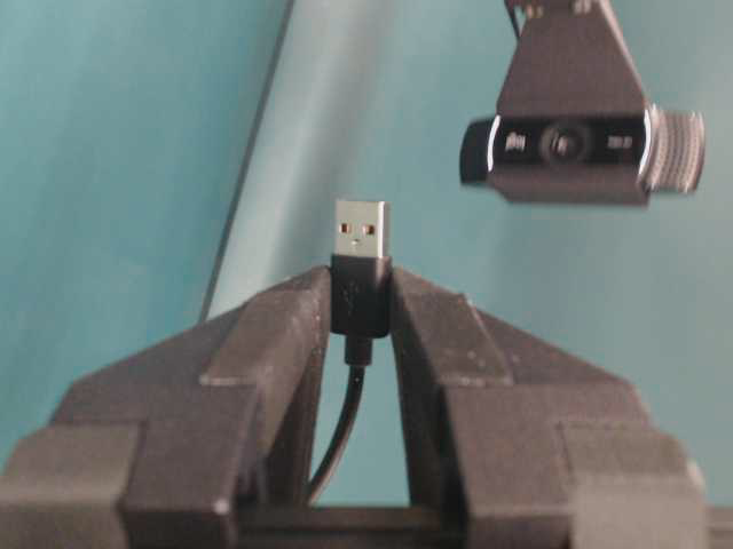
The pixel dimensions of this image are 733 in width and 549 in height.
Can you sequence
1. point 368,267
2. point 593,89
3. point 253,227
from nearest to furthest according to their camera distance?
point 368,267 → point 593,89 → point 253,227

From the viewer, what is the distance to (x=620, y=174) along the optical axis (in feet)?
0.898

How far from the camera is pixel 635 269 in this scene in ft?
1.568

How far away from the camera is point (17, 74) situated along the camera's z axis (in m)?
0.283

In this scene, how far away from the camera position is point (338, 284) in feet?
0.527

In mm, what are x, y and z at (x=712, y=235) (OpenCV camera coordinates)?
(229, -33, 485)

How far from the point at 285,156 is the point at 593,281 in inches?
8.29

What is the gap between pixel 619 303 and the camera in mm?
474

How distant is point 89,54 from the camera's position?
12.29 inches

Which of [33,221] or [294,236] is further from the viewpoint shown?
[294,236]

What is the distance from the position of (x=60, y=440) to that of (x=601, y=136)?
0.248m

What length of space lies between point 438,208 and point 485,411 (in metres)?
0.416

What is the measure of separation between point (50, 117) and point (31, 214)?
42mm

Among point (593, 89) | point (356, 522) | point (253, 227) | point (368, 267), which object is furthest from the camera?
point (253, 227)

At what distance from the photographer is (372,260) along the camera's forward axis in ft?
0.522

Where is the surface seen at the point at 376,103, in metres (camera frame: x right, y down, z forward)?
(0.009, -0.116, 0.476)

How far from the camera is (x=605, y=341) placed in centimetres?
47.2

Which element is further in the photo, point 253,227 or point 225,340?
point 253,227

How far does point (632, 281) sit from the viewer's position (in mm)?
476

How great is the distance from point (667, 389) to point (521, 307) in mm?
104

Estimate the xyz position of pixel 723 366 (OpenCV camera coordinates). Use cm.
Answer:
(22.7, 5.1, 46.8)

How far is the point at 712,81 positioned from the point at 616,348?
213 millimetres

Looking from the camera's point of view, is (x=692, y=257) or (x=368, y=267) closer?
(x=368, y=267)
